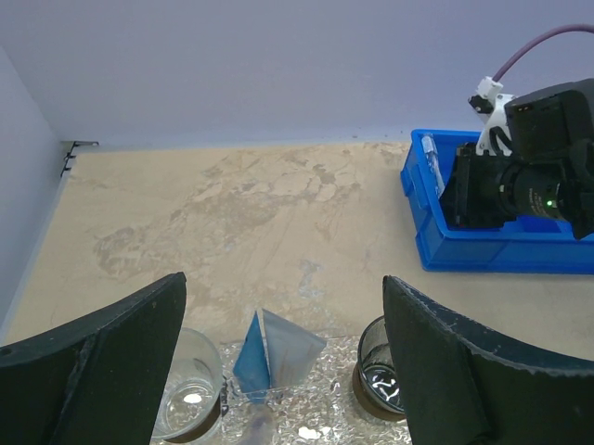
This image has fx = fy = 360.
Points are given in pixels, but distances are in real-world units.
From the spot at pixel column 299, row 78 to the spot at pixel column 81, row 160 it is 0.37 metres.
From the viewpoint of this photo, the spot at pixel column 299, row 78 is 0.58 metres away.
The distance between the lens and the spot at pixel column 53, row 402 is 0.07 metres.
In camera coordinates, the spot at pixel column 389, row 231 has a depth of 0.52 metres.
